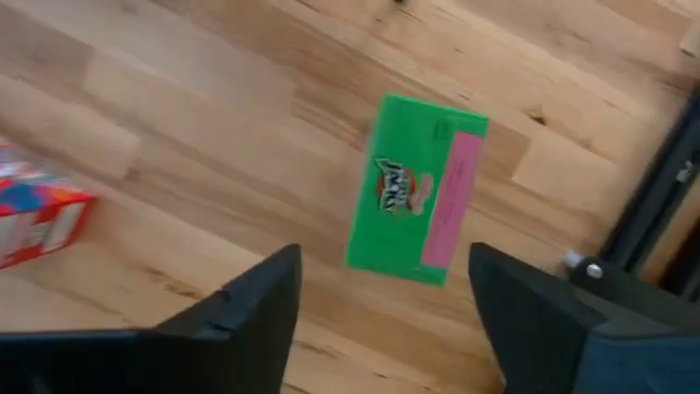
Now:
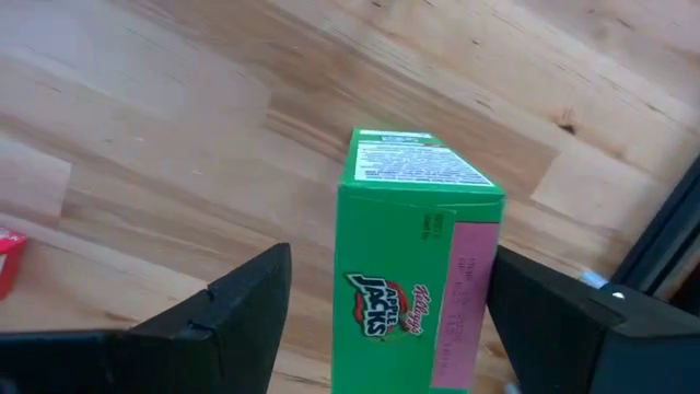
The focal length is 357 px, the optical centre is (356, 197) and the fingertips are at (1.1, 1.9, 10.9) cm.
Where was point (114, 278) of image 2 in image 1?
[161, 236]
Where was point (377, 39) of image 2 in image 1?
[380, 47]
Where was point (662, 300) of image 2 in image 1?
[640, 280]
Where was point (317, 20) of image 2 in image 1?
[332, 31]
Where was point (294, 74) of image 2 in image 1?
[315, 72]
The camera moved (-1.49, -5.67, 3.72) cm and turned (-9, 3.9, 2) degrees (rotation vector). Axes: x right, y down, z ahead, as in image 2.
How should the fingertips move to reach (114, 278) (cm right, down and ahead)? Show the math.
In image 1: (161, 236)
Lens distortion: small
Corrected for the turn = (161, 236) rotated by (9, -3.9, -2) degrees = (130, 188)
Parallax in y = 188 - 278 = -90 px
Pixels from centre = 188 - 197 = -9 px
Depth = (focal length * move down - pixels from centre * move ahead) / parallax = (357 * (-5.67) - (-9) * 3.72) / (-90) = (-2024.19 - (-33.48)) / (-90) = -1990.71 / (-90) = 22.1 cm
Right of the camera: about -15.2 cm
Down from the camera: about 5.1 cm
Offset = (right, down, depth) - fingertips = (-15.2, 5.1, 22.1) - (1.1, 1.9, 10.9) = (-16.3, 3.2, 11.2) cm
Would closing now pinch that exact spot? no
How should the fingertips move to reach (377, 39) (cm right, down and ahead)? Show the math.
In image 1: (380, 47)
Lens distortion: small
Corrected for the turn = (380, 47) rotated by (9, -3.9, -2) degrees = (350, -24)
Parallax in y = -24 - 39 = -63 px
Pixels from centre = -24 - 197 = -221 px
Depth = (focal length * move down - pixels from centre * move ahead) / parallax = (357 * (-5.67) - (-221) * 3.72) / (-63) = (-2024.19 - (-822.12)) / (-63) = -1202.07 / (-63) = 19.1 cm
Right of the camera = (x - centre x) * depth / focal length = (377 - 356) * 19.1 / 357 = 1.1 cm
Down from the camera = (y - centre y) * depth / focal length = (39 - 197) * 19.1 / 357 = -8.5 cm
Offset = (right, down, depth) - fingertips = (1.1, -8.5, 19.1) - (1.1, 1.9, 10.9) = (0.0, -10.4, 8.2) cm
Would closing now pinch that exact spot? no
